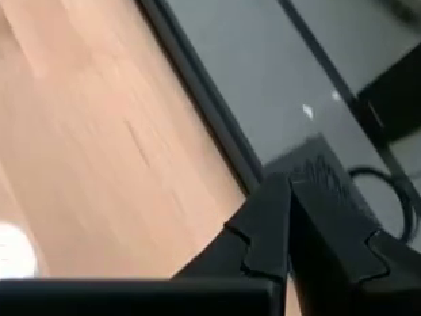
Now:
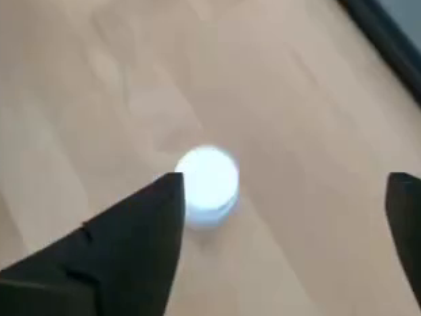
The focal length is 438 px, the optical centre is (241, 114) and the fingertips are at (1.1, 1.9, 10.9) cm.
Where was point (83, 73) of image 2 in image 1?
out of view
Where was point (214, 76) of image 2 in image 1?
[39, 140]
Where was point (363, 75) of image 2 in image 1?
[198, 160]
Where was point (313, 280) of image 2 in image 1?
out of view
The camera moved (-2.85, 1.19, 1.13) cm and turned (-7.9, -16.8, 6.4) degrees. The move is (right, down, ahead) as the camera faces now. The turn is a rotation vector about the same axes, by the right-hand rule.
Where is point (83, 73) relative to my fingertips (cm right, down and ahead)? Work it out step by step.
Same point in image 1: out of view, so can't triangulate
Depth by eye ≈ 32.3 cm
Right of the camera ≈ -11.8 cm
Down from the camera ≈ -3.0 cm
From the fingertips = (right, down, depth) - fingertips = (-11.8, -3.0, 32.3) - (1.1, 1.9, 10.9) = (-12.9, -4.9, 21.4) cm
Would closing now pinch that exact spot? no
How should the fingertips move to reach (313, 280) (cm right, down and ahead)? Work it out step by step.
Same point in image 1: out of view, so can't triangulate
Depth by eye ≈ 29.3 cm
Right of the camera = (x - centre x) * depth / focal length = (313 - 241) * 29.3 / 438 = 4.8 cm
Down from the camera = (y - centre y) * depth / focal length = (280 - 114) * 29.3 / 438 = 11.1 cm
From the fingertips = (right, down, depth) - fingertips = (4.8, 11.1, 29.3) - (1.1, 1.9, 10.9) = (3.7, 9.2, 18.4) cm
Would closing now pinch that exact spot? no
